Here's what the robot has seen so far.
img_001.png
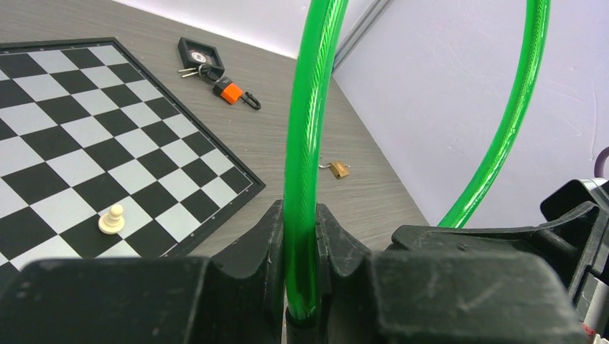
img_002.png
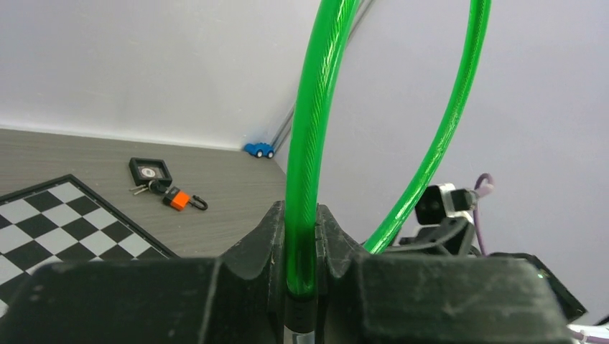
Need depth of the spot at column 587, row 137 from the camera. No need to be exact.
572 mm.
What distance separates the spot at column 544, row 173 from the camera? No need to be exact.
611 mm.
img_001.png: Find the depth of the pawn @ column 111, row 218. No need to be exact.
280 mm.
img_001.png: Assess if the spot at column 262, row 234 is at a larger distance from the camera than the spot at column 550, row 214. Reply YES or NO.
NO.
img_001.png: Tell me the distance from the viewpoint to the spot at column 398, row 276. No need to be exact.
33 mm.
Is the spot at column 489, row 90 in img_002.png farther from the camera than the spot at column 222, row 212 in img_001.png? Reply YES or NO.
YES.
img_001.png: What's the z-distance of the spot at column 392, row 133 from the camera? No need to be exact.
809 mm.
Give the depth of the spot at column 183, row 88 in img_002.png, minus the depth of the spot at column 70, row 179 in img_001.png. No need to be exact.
439 mm.
